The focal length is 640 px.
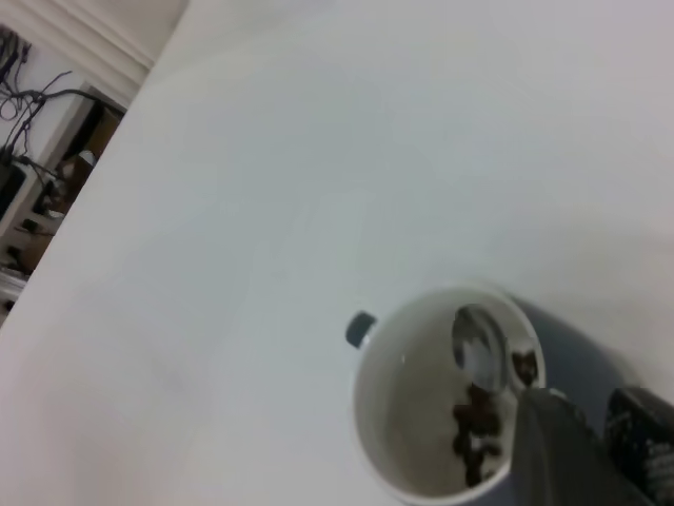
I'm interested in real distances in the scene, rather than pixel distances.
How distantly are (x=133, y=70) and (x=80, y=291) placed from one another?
0.266 meters

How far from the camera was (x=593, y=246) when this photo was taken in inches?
11.62

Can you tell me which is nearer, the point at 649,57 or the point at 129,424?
the point at 649,57

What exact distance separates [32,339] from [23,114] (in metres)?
0.750

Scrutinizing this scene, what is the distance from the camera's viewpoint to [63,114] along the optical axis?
109.5 cm

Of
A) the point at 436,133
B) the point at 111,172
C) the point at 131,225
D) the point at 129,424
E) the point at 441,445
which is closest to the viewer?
the point at 441,445

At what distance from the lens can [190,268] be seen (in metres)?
0.512

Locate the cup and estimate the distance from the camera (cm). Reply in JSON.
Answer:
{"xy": [421, 412], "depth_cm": 23.4}

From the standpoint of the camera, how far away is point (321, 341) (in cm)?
38.4

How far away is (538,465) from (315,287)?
305mm

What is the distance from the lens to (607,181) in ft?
0.992

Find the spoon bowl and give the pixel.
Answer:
(479, 342)

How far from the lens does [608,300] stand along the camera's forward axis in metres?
0.282

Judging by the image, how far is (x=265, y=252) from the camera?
45.5 cm

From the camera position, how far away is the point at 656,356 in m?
0.260

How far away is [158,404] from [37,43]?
443 millimetres

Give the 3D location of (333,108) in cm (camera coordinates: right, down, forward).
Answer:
(0.2, -11.0, 46.8)

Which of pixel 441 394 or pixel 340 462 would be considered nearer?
pixel 441 394

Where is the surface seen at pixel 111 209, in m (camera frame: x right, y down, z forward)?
(-0.222, -0.050, 0.651)
